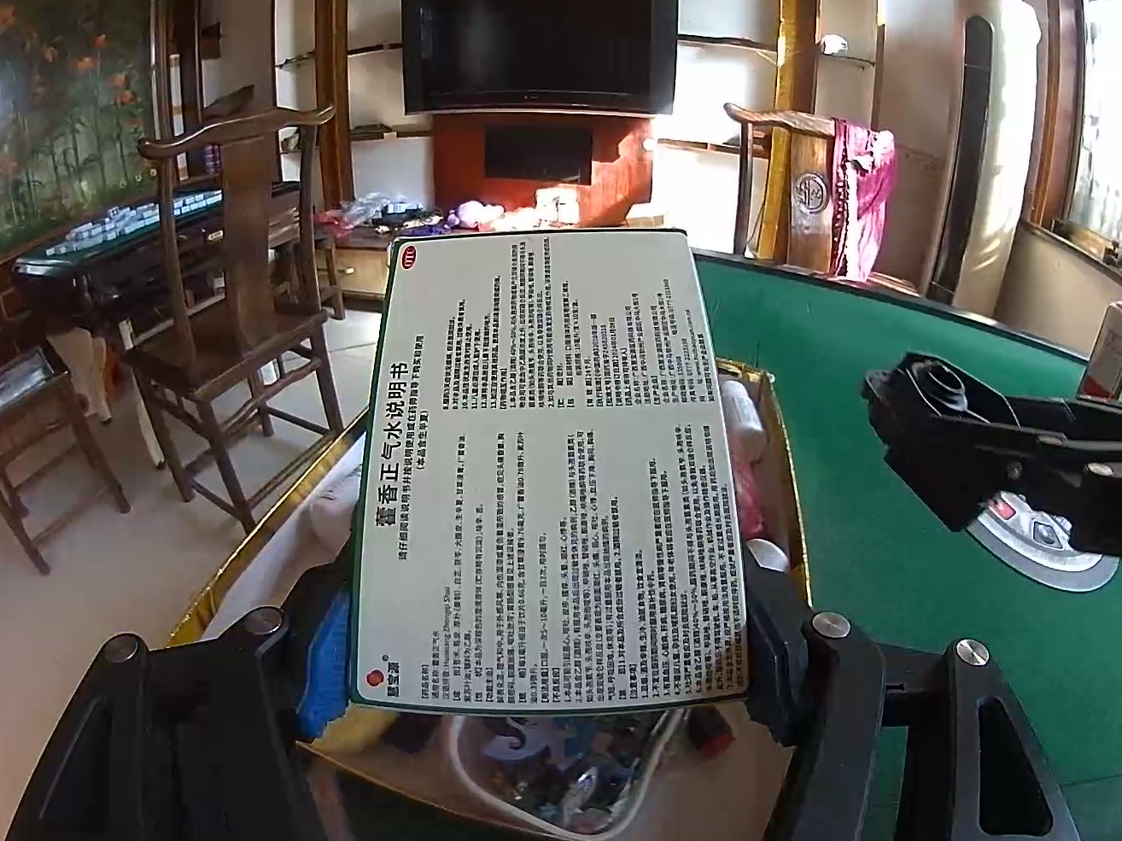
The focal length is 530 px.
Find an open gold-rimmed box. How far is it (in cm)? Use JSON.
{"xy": [784, 485], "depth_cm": 26.1}
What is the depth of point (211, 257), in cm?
124.0
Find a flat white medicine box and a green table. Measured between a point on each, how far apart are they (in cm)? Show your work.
Flat white medicine box: pixel (546, 467), depth ~ 9.0 cm
Green table: pixel (934, 534), depth ~ 26.1 cm
Difference in the image plane ~ 26.2 cm
Depth difference = 26.1 - 9.0 = 17.1 cm
Straight-line distance = sqrt(difference in the image plane**2 + depth difference**2) = sqrt(26.2**2 + 17.1**2) = 31.3 cm
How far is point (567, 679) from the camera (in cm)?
7.6
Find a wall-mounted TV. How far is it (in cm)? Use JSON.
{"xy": [541, 39], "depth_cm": 186.2}
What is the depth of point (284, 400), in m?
1.68
